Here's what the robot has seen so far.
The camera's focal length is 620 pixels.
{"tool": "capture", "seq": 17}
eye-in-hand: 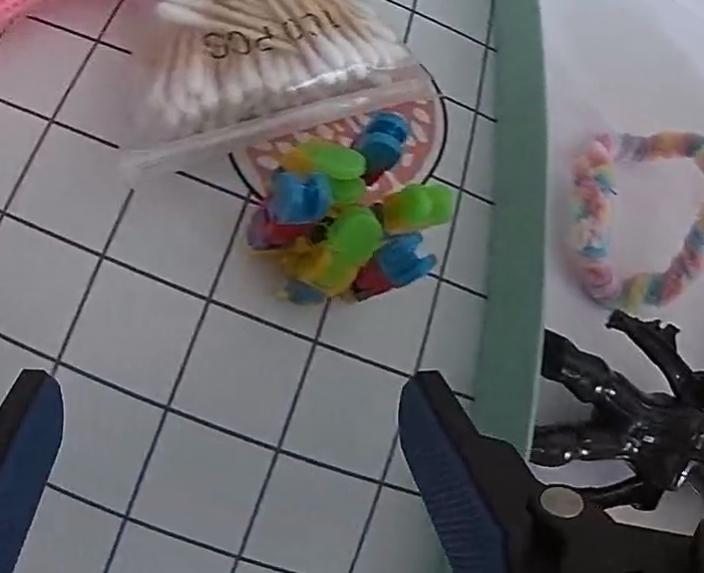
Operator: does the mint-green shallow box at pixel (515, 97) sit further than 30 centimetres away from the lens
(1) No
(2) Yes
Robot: 1
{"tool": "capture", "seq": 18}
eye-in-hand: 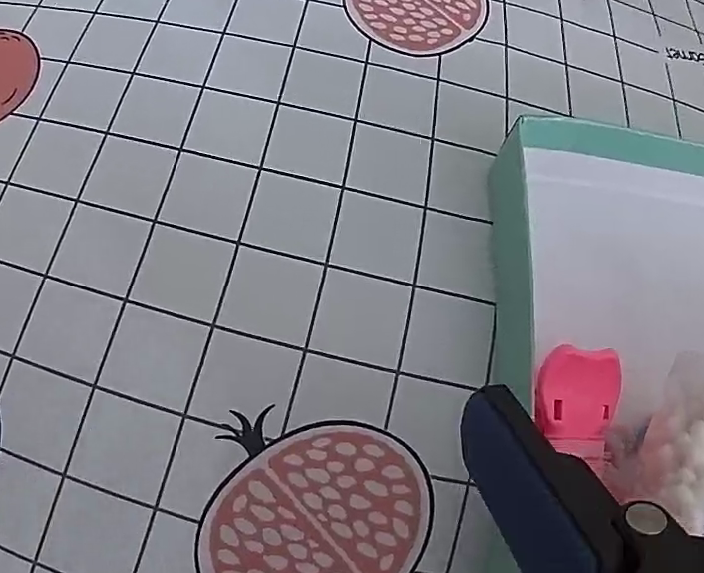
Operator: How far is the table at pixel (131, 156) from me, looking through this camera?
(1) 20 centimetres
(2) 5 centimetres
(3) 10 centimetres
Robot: 1
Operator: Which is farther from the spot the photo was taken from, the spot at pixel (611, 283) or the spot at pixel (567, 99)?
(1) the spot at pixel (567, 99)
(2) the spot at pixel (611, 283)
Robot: 1
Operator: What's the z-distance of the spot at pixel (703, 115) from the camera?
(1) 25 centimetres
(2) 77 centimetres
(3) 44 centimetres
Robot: 1
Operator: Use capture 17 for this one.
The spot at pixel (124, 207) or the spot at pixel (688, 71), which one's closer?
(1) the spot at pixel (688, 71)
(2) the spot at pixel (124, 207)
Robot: 2
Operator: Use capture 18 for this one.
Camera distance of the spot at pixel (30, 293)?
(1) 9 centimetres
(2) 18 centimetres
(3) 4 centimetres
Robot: 2
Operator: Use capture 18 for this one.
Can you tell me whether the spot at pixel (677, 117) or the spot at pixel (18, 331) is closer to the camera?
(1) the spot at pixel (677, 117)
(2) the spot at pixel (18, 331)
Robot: 2
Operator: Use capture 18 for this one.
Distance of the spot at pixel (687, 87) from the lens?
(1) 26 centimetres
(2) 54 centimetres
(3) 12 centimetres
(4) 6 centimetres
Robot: 1
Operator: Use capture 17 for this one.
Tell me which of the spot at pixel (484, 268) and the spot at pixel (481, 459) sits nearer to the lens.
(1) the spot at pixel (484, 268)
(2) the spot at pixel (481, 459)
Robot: 2
